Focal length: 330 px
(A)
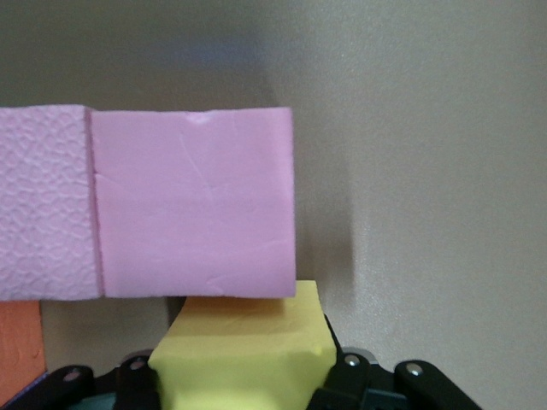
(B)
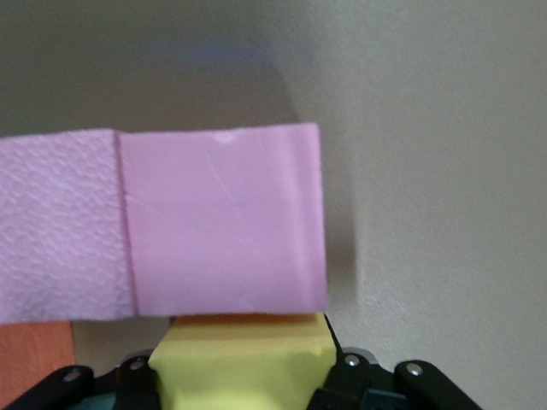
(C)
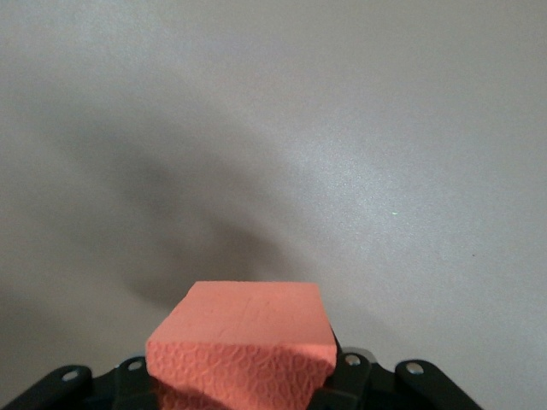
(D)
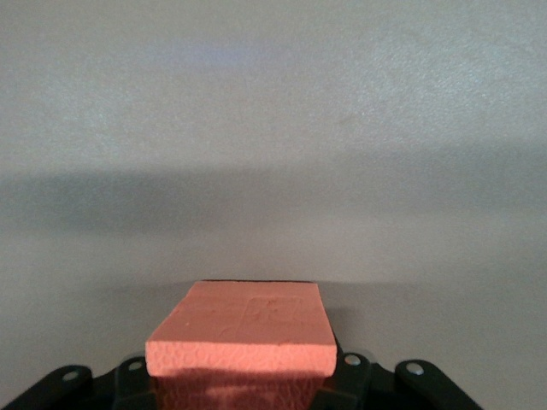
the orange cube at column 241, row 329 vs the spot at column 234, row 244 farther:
the spot at column 234, row 244
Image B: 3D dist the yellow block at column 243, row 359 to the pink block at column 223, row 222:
4.5 centimeters
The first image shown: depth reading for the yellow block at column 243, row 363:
10.7 centimeters
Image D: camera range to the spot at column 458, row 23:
14.1 centimeters
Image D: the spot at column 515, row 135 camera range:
14.9 centimeters
